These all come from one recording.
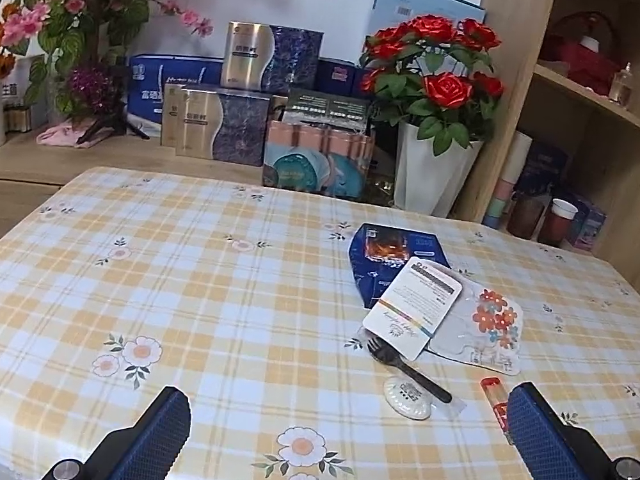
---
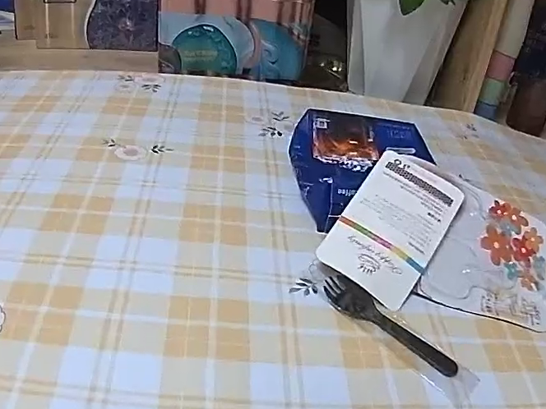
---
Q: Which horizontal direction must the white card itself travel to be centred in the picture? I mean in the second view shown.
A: left
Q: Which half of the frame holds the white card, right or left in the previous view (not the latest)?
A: right
